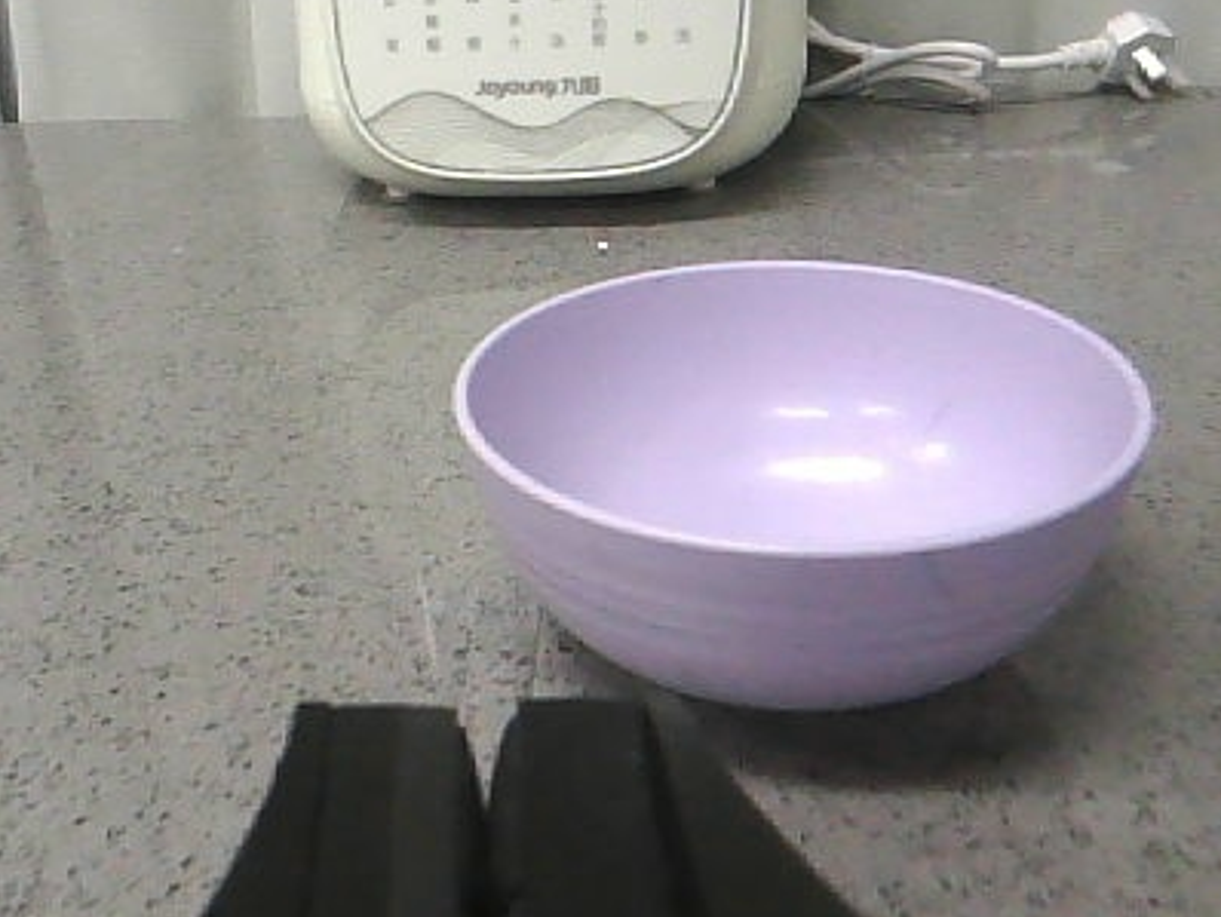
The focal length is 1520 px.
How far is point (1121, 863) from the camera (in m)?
0.258
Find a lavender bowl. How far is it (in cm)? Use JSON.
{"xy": [786, 486], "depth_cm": 35.1}
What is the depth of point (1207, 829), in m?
0.264
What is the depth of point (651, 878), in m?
0.089
